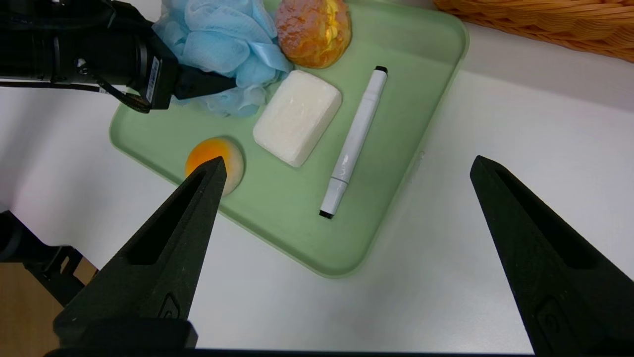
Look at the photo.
the soap bar - width (cm) = 6.3
